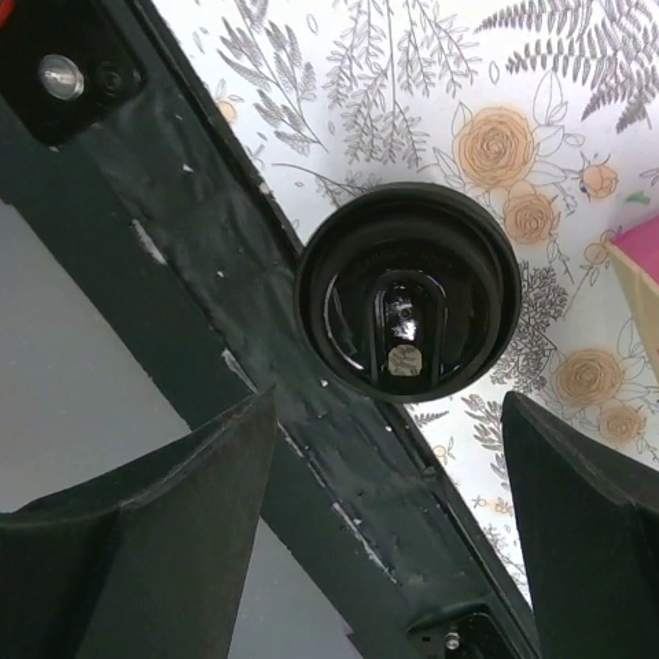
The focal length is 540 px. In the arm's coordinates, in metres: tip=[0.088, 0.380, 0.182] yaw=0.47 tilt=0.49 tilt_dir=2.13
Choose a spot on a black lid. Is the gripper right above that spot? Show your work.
Black lid: at (408, 291)
Where the gripper would land: (396, 331)
Gap right in the picture ≈ 0.005 m
Gap up in the picture ≈ 0.016 m
Picture right, in the arm's axes = (cos(yaw), sin(yaw)) = (cos(0.47), sin(0.47)) = (0.892, 0.453)
Picture up, in the arm's axes = (-sin(yaw), cos(yaw)) = (-0.453, 0.892)
Move = gap right × picture right + gap up × picture up = 0.005 × (0.892, 0.453) + 0.016 × (-0.453, 0.892) = (-0.003, 0.017) m
Goal = tip + move = (0.088, 0.380) + (-0.003, 0.017) = (0.085, 0.397) m
Distance to move = √((-0.003)² + 0.017²) = 0.017 m
Lined up (within 0.02 m)? 0.017 < 0.02, so yes
